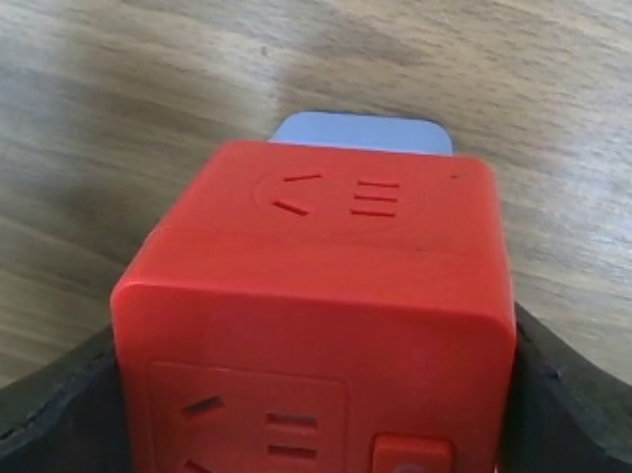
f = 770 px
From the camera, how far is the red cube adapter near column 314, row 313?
106mm
